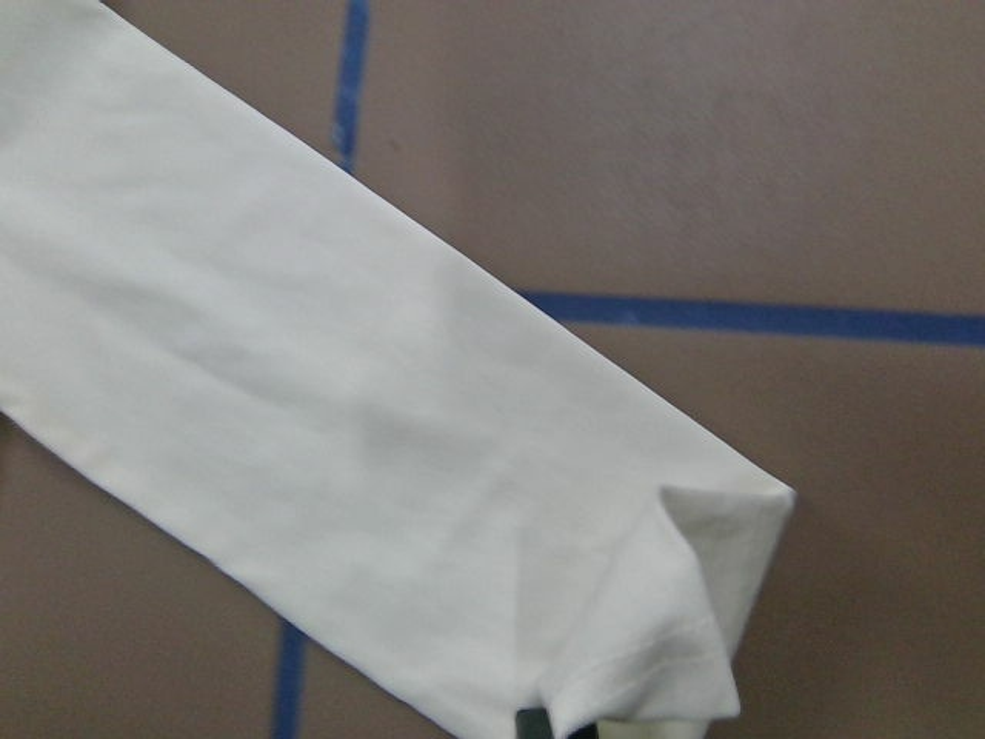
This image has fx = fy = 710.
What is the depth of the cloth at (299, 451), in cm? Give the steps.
Real size ≈ 14.0 cm
Opposite edges: (219, 565), (445, 246)
Size in the image = √((445 - 219)² + (565 - 246)²) = 391 px
Distance = focal length × real size / size in the image = 710 × 14.0 / 391 = 25.4 cm
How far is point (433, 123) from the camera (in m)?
0.265
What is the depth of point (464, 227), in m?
0.259
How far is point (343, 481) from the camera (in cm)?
25.0
